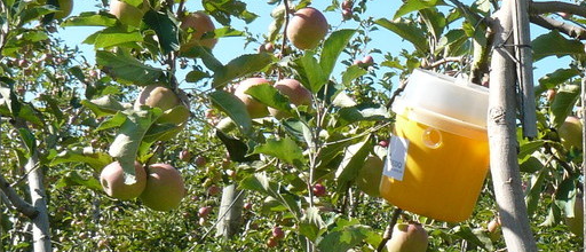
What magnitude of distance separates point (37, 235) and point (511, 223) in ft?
5.48

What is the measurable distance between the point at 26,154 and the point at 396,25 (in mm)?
1690

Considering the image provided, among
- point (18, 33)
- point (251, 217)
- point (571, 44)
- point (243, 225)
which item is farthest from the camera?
point (243, 225)

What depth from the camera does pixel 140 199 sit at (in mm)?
2297

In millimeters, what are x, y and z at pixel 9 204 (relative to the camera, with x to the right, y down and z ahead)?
(-1073, 299, 3967)

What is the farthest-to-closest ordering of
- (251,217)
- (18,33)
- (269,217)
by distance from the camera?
(251,217), (269,217), (18,33)

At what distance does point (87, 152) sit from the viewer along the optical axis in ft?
7.32

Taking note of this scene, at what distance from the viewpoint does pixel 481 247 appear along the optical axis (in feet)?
9.25

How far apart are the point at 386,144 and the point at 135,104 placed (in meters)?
0.56

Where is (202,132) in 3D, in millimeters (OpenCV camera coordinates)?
(-432, 30, 4879)

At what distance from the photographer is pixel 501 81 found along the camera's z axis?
164 cm

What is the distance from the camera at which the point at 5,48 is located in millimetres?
2578

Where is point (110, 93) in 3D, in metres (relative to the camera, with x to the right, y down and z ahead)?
(-0.40, -0.07, 2.25)

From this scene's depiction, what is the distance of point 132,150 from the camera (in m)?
1.84

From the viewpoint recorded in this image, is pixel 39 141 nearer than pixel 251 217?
Yes

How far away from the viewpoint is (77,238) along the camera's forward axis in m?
5.96

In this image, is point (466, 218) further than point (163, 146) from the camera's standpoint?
No

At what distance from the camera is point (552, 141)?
2.24 meters

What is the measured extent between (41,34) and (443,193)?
1.32m

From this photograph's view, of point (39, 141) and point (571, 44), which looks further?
point (39, 141)

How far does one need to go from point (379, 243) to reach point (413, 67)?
1.83 feet

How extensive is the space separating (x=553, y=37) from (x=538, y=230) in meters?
2.11

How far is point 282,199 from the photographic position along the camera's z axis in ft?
6.03
